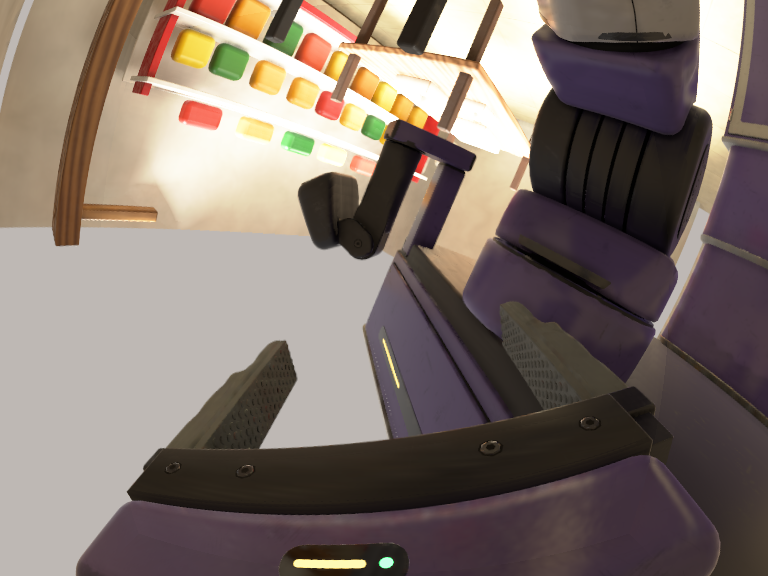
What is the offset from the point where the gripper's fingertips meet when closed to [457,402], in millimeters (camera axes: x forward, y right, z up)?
(38, 42, -44)

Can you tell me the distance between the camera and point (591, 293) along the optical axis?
184mm

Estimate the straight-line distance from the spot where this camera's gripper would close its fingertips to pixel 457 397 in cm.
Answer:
7.1

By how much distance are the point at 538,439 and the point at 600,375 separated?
1.82 inches

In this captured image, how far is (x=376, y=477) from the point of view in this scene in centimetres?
6.0

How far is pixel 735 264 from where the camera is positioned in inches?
18.10

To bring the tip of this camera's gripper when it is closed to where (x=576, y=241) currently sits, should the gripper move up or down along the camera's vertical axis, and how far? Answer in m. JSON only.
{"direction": "up", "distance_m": 0.059}

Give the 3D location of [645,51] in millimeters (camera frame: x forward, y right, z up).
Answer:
(115, 125, 113)

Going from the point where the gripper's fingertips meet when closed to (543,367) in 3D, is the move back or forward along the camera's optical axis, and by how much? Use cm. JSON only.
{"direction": "back", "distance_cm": 6.7}

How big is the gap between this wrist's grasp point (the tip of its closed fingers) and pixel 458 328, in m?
0.095

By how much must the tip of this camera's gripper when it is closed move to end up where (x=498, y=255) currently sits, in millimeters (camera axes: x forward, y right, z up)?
(44, 69, 50)

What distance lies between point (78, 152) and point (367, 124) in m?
2.594

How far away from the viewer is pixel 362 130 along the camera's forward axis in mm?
3201

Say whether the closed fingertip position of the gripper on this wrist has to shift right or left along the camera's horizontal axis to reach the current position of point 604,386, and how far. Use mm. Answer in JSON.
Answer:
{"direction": "right", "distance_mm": 56}

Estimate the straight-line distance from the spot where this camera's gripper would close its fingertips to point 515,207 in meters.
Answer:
0.143

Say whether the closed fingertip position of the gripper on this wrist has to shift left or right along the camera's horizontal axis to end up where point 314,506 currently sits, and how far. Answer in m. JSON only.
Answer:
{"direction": "left", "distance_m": 0.017}

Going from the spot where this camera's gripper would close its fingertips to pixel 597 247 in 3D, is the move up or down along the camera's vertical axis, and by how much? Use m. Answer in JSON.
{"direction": "up", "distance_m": 0.055}

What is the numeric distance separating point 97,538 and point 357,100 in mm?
3116

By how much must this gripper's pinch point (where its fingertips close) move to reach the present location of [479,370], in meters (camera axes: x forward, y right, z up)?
(0.034, 0.054, -0.023)

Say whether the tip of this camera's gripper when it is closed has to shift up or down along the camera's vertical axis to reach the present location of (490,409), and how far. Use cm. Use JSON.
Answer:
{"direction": "down", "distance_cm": 4.0}
